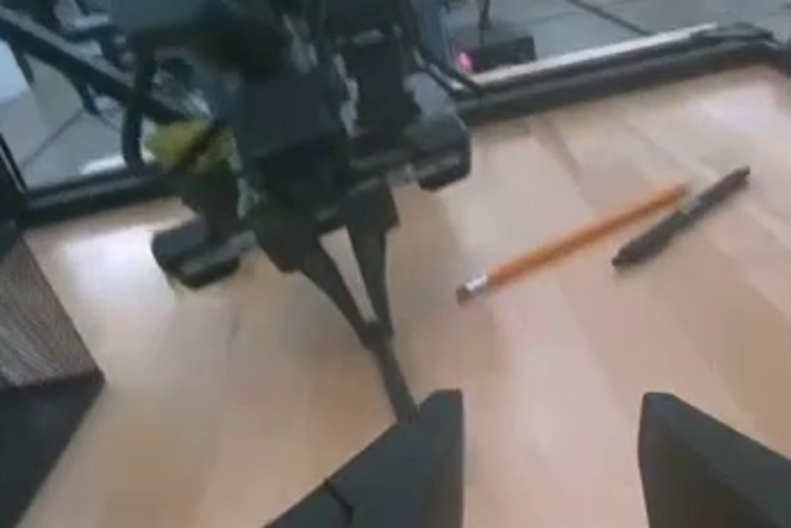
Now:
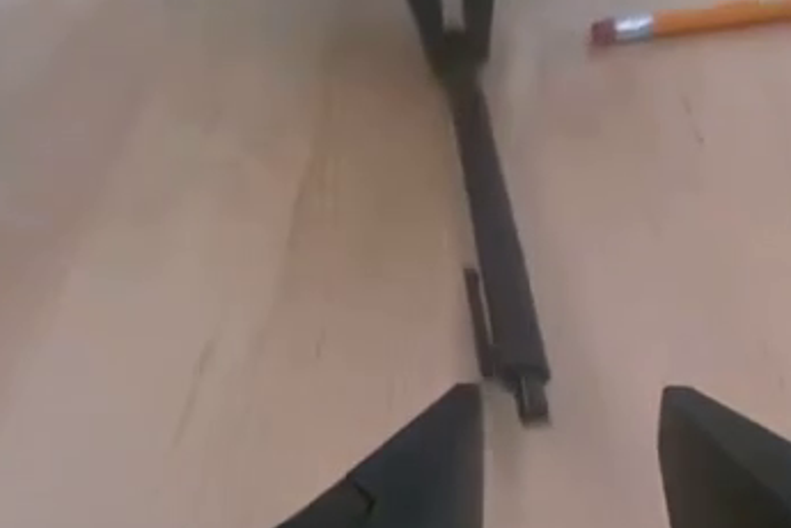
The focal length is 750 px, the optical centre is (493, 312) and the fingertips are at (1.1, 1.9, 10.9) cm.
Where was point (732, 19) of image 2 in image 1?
[538, 257]
